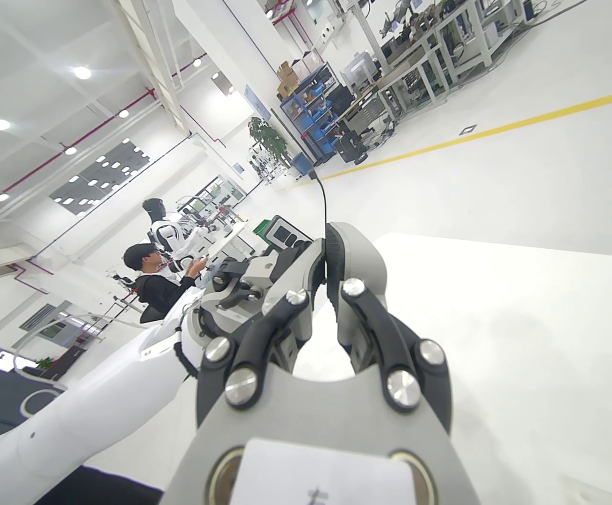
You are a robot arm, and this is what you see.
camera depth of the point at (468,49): 282.7cm
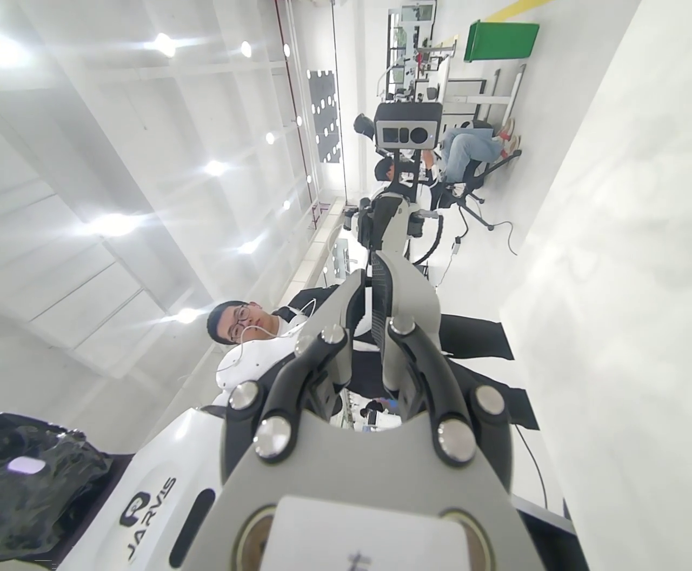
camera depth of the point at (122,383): 280.0cm
